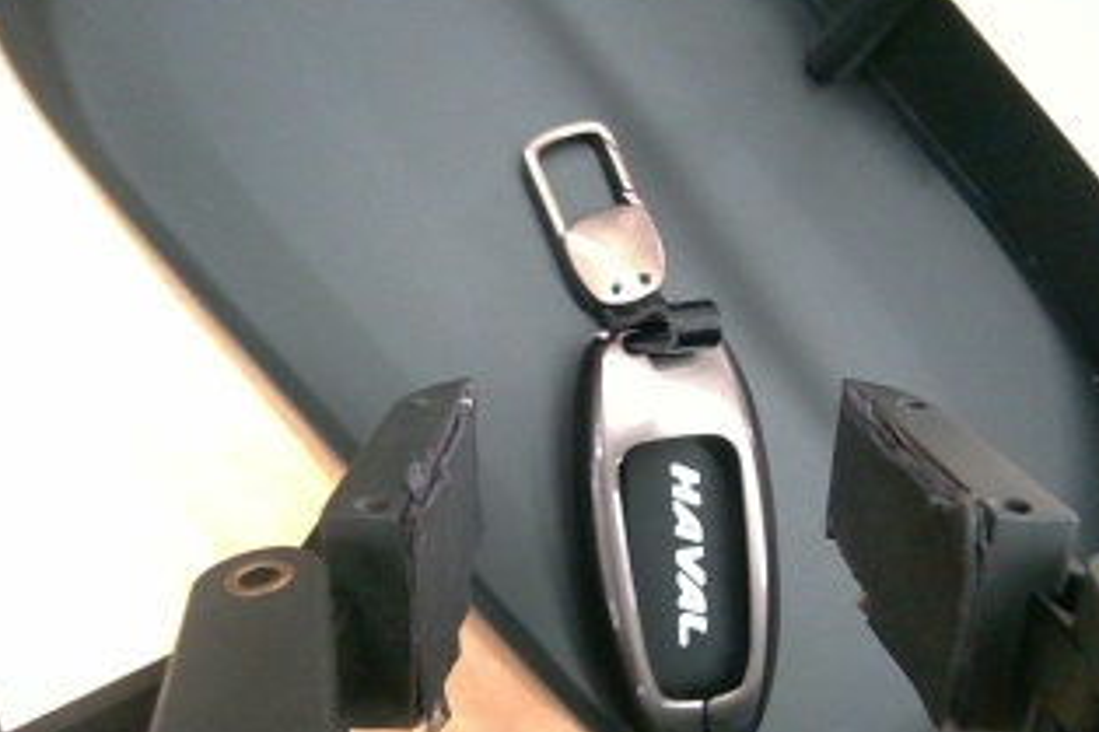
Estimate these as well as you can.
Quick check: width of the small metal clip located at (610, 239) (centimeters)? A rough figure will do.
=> 2cm wide.
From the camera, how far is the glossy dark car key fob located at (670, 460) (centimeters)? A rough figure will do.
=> It's 15cm away.
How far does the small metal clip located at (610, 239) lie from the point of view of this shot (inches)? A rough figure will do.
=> Maybe 7in.
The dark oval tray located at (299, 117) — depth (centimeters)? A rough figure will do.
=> 16cm from the camera.
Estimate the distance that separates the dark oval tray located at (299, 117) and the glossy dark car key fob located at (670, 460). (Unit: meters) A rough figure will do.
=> approx 0.11m
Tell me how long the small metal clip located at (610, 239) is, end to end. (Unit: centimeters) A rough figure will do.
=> around 4cm
